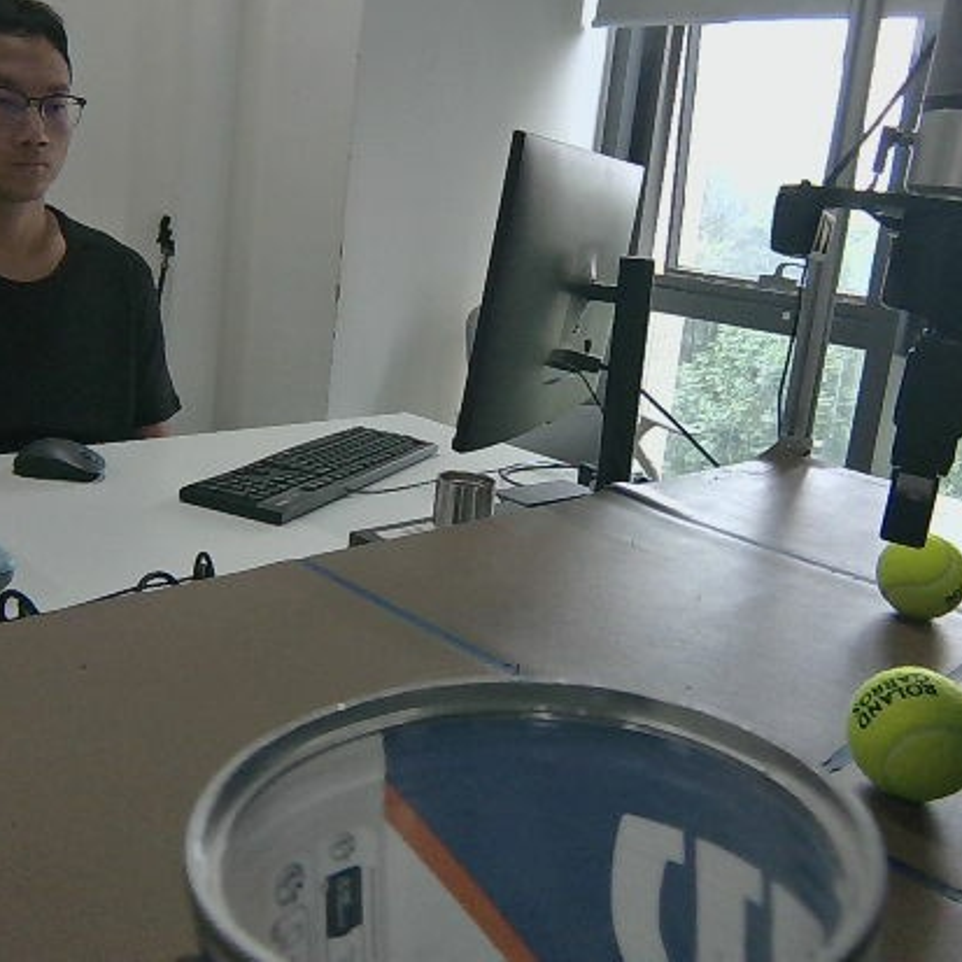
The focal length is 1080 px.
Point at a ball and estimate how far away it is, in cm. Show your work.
Position in the image: (914, 723)
Edge pixels: (916, 667), (916, 800)
Apparent size = 800 - 667 = 133 px
Real size ≈ 6.7 cm
Distance = focal length · real size / apparent size = 1080 · 6.7 / 133 = 54.4 cm
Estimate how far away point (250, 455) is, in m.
1.52
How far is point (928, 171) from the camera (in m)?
0.51
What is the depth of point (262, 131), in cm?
263.1
